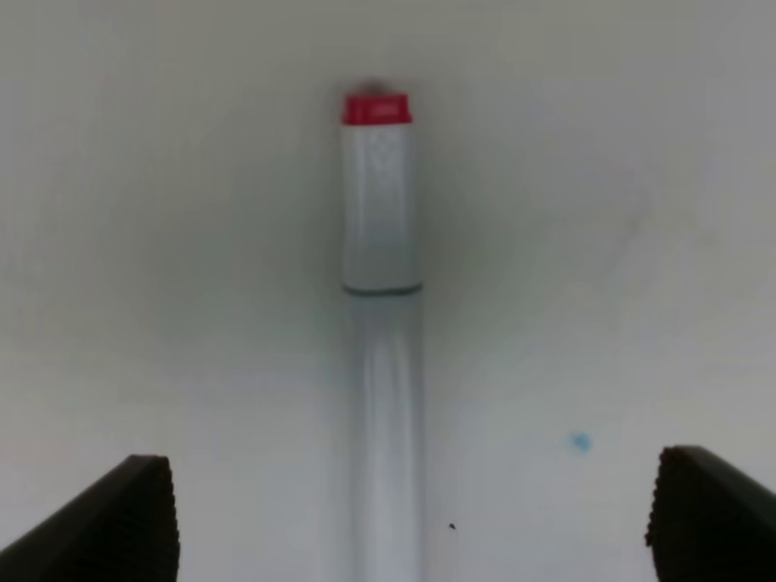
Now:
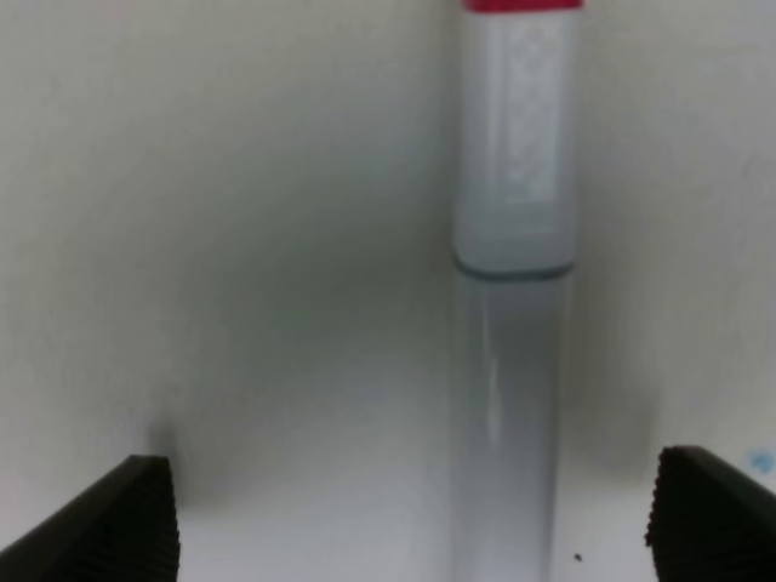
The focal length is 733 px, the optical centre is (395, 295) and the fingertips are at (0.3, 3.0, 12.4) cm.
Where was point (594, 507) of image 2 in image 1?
[460, 479]
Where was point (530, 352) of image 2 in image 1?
[397, 348]
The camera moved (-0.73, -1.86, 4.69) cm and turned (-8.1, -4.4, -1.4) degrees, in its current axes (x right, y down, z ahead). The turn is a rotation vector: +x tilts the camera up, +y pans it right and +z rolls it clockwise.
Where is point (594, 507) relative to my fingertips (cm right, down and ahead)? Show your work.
Same point in image 1: (460, 479)
Lens distortion: small
With the camera's turn undone = (460, 479) rotated by (8.1, 4.4, 1.4) degrees = (512, 375)
Parallax in y = 375 - 507 = -132 px
Pixels from centre = 375 - 295 = 80 px
Depth = (focal length * move down - pixels from centre * move ahead) / parallax = (733 * (-1.86) - 80 * 4.69) / (-132) = (-1363.38 - 375.2) / (-132) = -1738.58 / (-132) = 13.2 cm
Right of the camera = (x - centre x) * depth / focal length = (594 - 395) * 13.2 / 733 = 3.6 cm
Down from the camera = (y - centre y) * depth / focal length = (507 - 295) * 13.2 / 733 = 3.8 cm
Offset = (right, down, depth) - fingertips = (3.6, 3.8, 13.2) - (0.3, 3.0, 12.4) = (3.3, 0.8, 0.8) cm
Would the fingertips close on that exact spot? maybe
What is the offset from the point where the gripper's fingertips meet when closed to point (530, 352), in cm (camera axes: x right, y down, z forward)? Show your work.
Same point in image 1: (397, 348)
Lens distortion: small
With the camera's turn undone = (397, 348) rotated by (8.1, 4.4, 1.4) degrees = (453, 245)
Parallax in y = 245 - 352 = -107 px
Pixels from centre = 245 - 295 = -50 px
Depth = (focal length * move down - pixels from centre * move ahead) / parallax = (733 * (-1.86) - (-50) * 4.69) / (-107) = (-1363.38 - (-234.5)) / (-107) = -1128.88 / (-107) = 10.6 cm
Right of the camera = (x - centre x) * depth / focal length = (530 - 395) * 10.6 / 733 = 2.0 cm
Down from the camera = (y - centre y) * depth / focal length = (352 - 295) * 10.6 / 733 = 0.8 cm
Offset = (right, down, depth) - fingertips = (2.0, 0.8, 10.6) - (0.3, 3.0, 12.4) = (1.7, -2.2, -1.8) cm
Would the fingertips close on that exact spot? no
